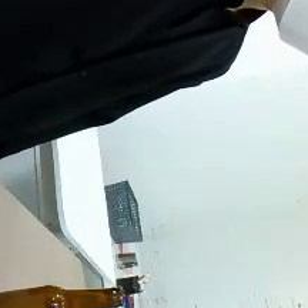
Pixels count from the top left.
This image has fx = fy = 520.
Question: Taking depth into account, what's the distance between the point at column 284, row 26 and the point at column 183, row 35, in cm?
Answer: about 14.1 cm

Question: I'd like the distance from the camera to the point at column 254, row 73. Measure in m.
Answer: about 2.713 m

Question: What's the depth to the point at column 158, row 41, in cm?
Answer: about 69.0 cm

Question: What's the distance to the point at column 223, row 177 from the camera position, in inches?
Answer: about 138.4 in

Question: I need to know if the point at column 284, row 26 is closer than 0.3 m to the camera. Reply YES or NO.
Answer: NO

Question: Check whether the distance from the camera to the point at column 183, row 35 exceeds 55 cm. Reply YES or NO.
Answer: YES

